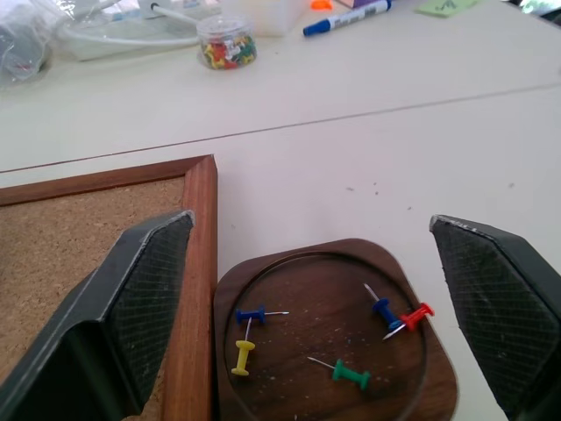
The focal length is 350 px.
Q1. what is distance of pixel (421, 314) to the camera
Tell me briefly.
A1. From the lens, pixel (421, 314) is about 14.6 centimeters away.

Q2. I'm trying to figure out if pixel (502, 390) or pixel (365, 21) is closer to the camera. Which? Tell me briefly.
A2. The nearer to the camera, of pixel (502, 390) and pixel (365, 21), is pixel (502, 390).

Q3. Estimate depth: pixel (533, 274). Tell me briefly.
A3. The distance between the lens and pixel (533, 274) is 6.4 centimeters.

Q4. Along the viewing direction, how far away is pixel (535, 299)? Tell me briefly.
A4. From the viewpoint of this photo, pixel (535, 299) is 6.0 centimeters away.

